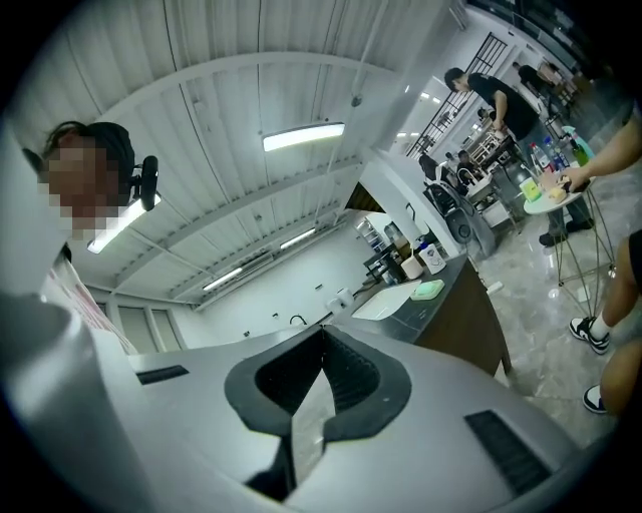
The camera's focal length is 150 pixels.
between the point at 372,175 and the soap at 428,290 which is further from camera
point at 372,175
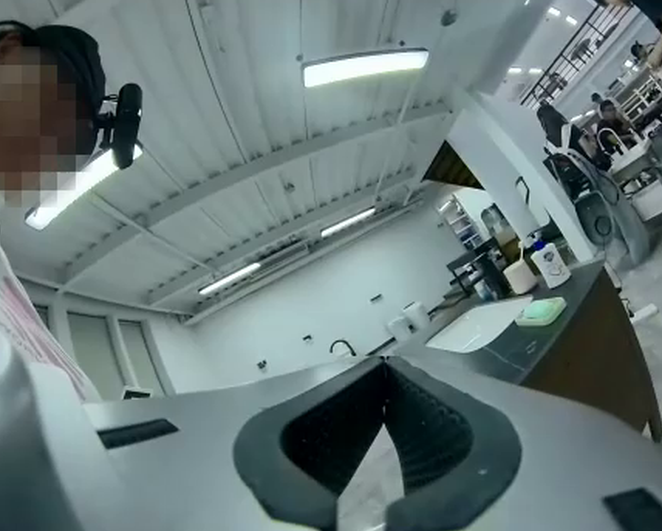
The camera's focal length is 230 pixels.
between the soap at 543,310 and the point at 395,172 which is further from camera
point at 395,172
